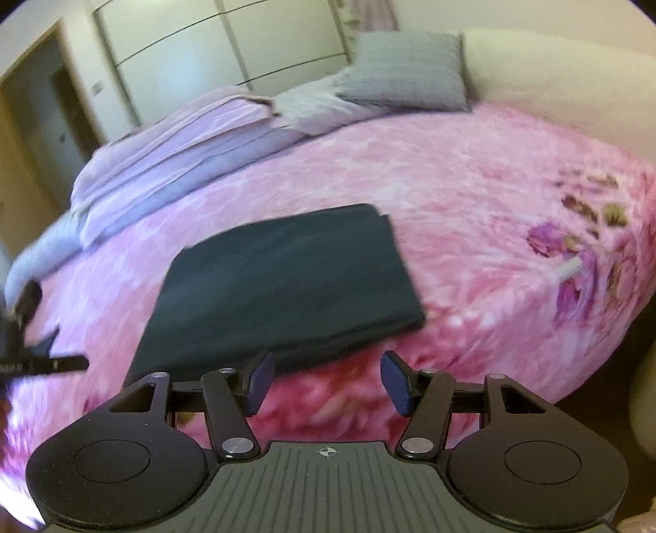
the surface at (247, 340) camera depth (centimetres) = 26
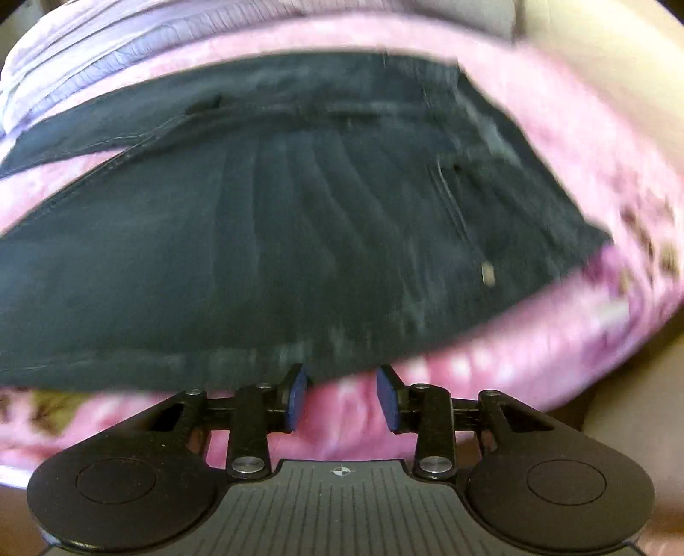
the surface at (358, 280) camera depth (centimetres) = 20
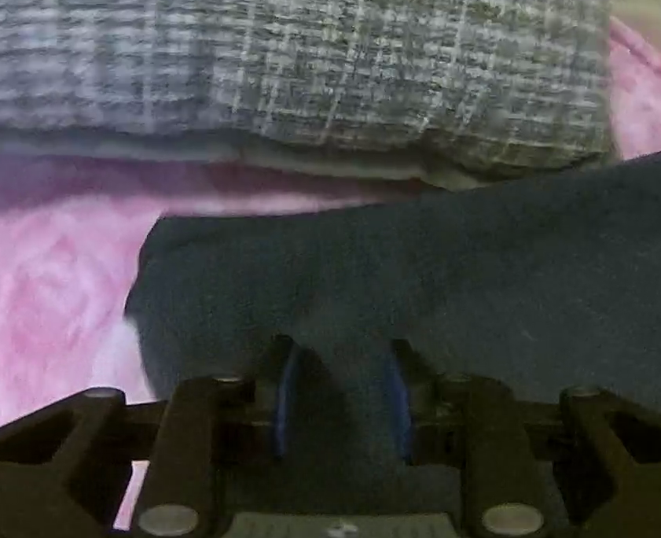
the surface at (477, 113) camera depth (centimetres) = 19
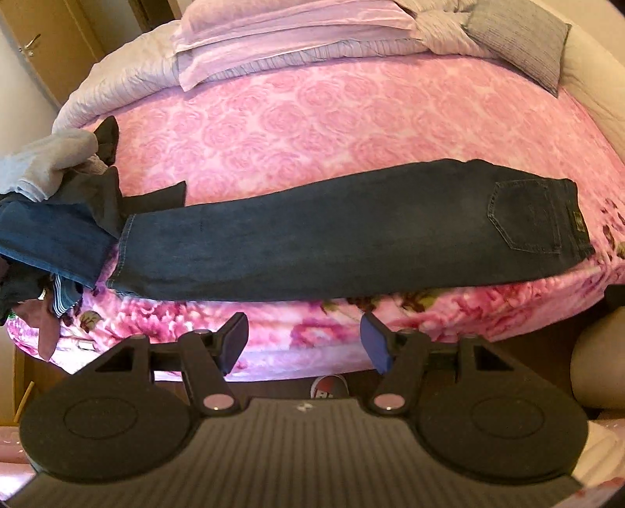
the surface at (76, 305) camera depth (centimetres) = 46
